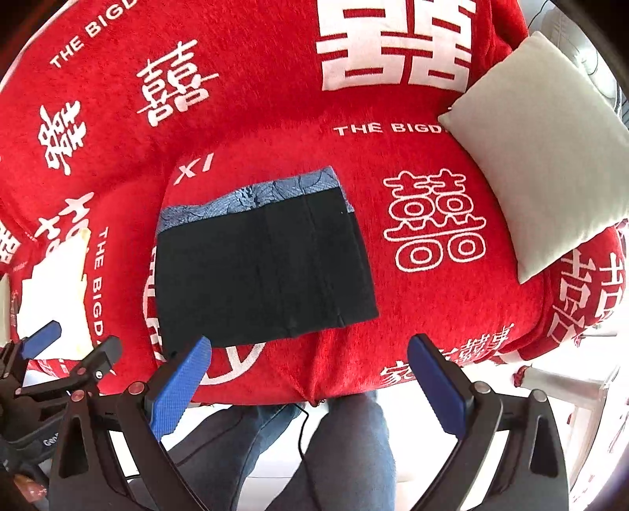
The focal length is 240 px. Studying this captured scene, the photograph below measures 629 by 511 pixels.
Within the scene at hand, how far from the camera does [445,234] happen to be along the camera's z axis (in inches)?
12.97

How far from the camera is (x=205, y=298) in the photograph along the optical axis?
10.82 inches

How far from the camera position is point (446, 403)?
7.0 centimetres

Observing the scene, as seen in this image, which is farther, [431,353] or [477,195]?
[477,195]

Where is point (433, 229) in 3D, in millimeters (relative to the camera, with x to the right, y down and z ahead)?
(189, -58, 333)

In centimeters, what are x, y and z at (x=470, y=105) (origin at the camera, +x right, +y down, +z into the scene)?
(31.0, -31.1, 30.8)

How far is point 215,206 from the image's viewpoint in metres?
0.287

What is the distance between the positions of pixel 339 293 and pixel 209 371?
245mm

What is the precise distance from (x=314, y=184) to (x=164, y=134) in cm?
35.5

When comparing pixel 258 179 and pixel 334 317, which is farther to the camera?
pixel 258 179

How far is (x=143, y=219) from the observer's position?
16.90 inches

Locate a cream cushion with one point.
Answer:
(539, 153)

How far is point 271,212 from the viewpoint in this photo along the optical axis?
0.288 m

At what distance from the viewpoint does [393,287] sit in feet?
1.054

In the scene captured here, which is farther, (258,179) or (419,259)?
(258,179)

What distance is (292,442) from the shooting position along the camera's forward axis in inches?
28.82

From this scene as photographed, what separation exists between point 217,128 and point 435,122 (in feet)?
1.500

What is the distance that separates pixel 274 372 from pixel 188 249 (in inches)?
8.15
